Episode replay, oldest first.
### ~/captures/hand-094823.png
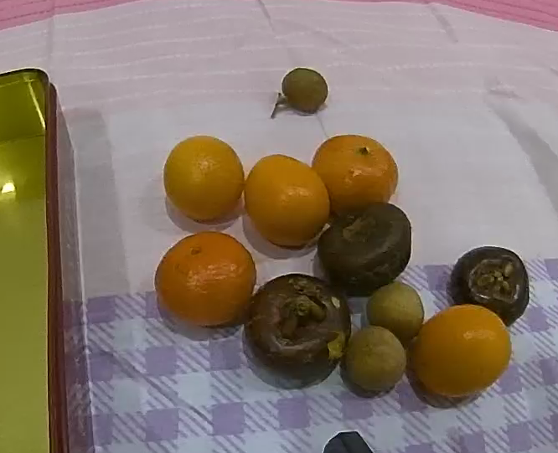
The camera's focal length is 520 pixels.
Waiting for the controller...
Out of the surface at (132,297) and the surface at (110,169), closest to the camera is the surface at (132,297).
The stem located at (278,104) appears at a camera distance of twelve inches.
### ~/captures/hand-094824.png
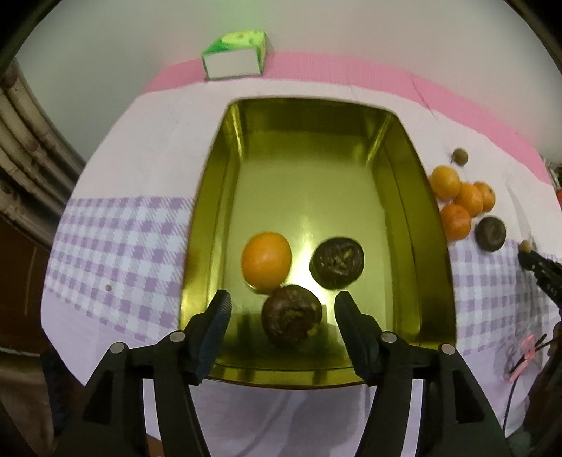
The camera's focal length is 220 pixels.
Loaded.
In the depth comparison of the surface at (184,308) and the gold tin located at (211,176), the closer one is the surface at (184,308).
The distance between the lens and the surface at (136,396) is two inches.
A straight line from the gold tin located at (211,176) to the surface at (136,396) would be six inches long.
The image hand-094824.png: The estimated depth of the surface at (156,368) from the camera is two inches.
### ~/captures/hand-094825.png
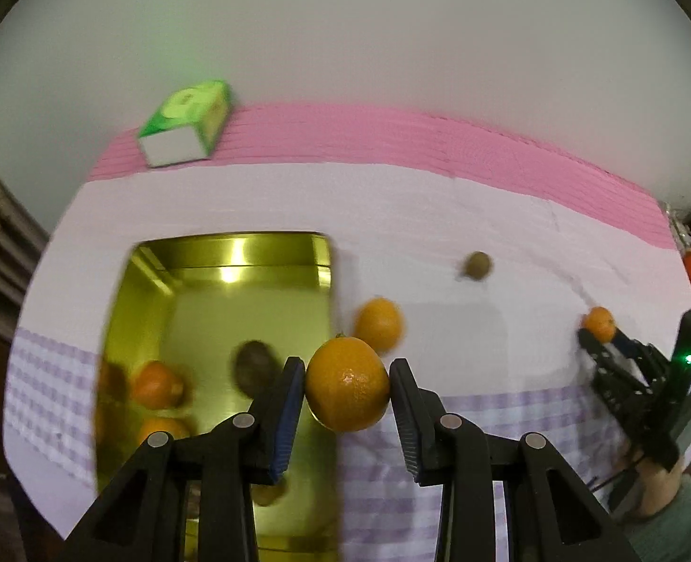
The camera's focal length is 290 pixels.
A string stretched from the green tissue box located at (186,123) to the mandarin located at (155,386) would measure eleven inches.
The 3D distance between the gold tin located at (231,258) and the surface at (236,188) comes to four inches.
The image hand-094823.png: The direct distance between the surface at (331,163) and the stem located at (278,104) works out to three inches.
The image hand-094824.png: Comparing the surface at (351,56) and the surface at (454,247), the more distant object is the surface at (351,56).
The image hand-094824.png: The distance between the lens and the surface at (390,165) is eight inches.
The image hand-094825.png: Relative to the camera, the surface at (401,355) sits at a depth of eight inches.
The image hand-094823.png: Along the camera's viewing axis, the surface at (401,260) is eight inches out.
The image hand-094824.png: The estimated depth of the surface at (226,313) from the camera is four inches.
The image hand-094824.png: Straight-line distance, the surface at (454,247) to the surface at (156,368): ten inches.
